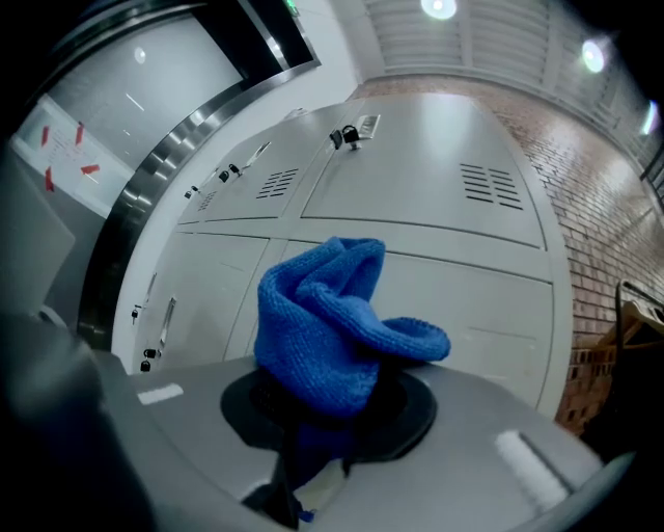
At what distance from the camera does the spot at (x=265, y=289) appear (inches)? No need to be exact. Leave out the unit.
3
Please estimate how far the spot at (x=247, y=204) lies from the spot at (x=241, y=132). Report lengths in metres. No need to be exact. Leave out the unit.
0.75
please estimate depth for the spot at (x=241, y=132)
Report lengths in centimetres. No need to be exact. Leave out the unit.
59
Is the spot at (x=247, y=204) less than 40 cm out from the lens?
Yes
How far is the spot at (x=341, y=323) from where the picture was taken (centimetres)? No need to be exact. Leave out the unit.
6
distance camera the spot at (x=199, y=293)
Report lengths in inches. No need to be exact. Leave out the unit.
8
